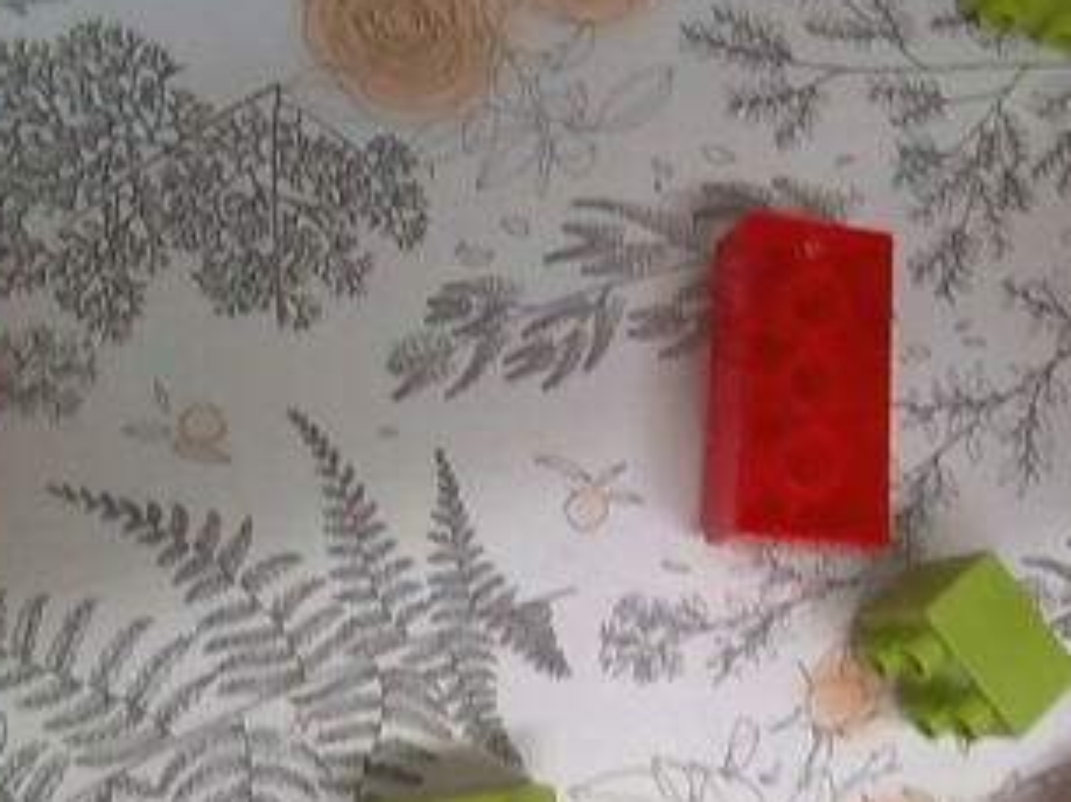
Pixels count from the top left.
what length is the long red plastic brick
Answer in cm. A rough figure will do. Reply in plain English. About 6 centimeters, I think.
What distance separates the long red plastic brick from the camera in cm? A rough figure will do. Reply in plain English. Close to 26 centimeters.
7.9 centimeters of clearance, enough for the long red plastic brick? yes
